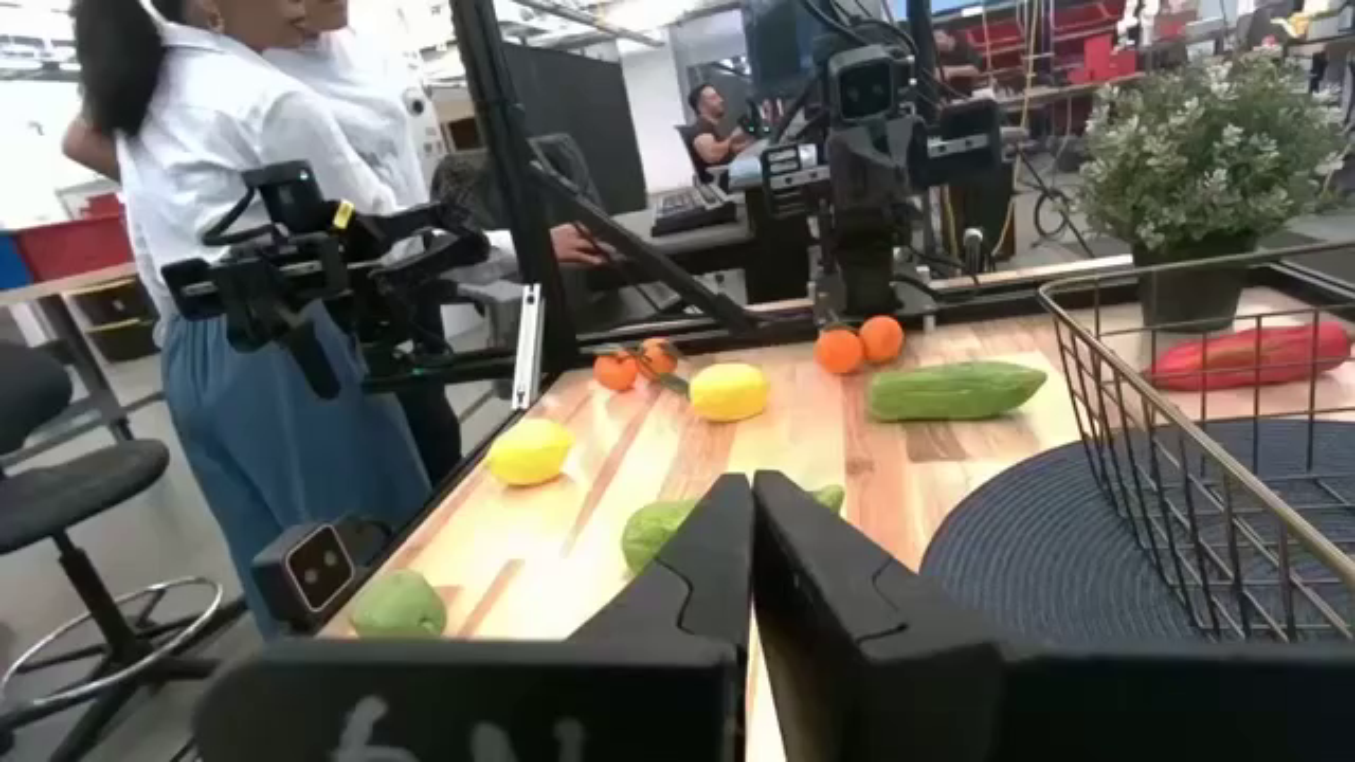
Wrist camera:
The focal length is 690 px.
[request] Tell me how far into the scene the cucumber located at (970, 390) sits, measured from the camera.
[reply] The cucumber located at (970, 390) sits about 47.1 centimetres away.
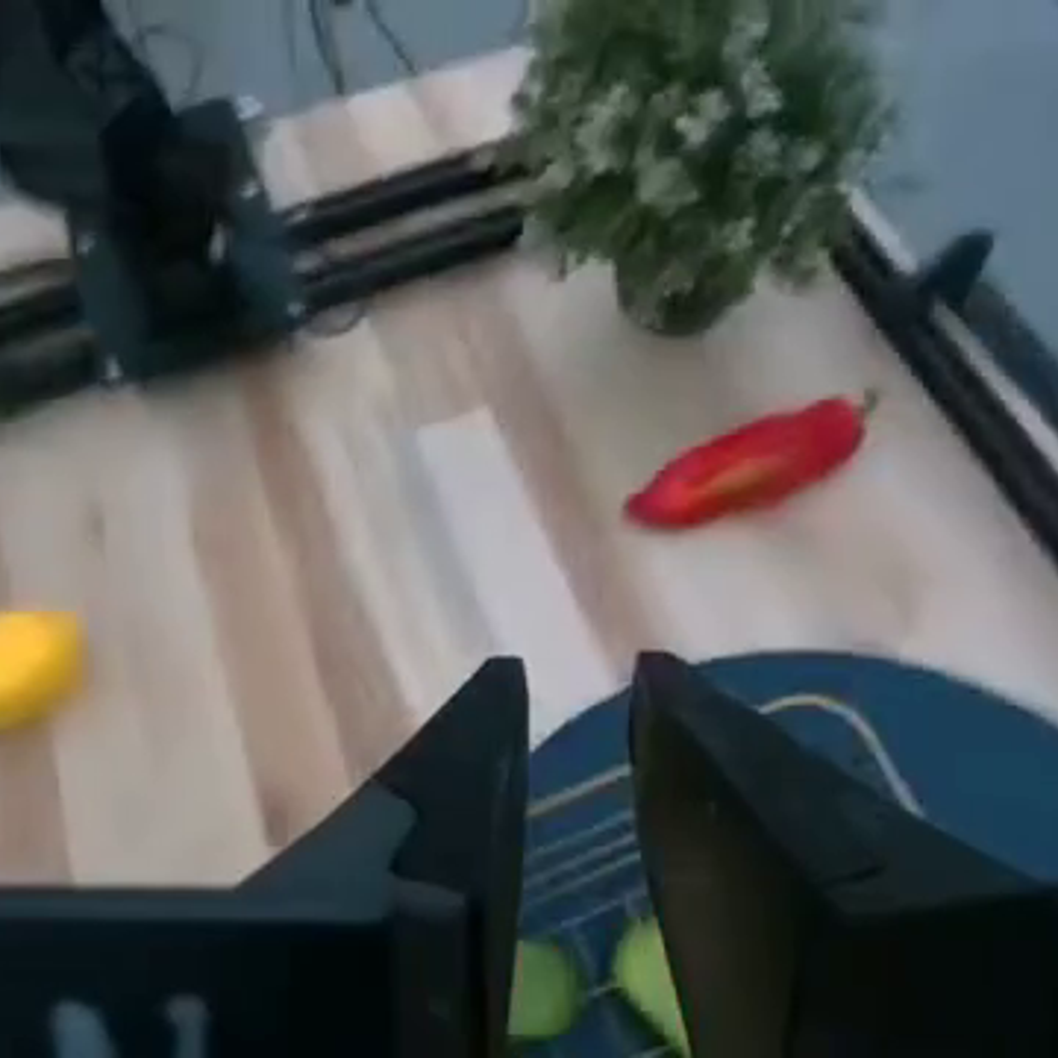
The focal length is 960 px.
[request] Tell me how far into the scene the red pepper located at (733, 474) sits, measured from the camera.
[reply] The red pepper located at (733, 474) sits about 47.3 centimetres away.
